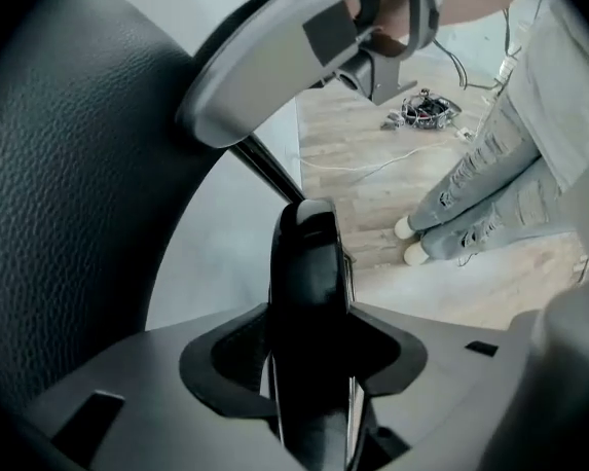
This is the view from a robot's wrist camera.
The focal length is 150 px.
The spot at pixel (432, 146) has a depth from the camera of 86.2 centimeters.
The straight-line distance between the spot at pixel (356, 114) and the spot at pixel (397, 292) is 150.6 centimeters.
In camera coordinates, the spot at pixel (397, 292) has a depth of 69.1 centimeters.
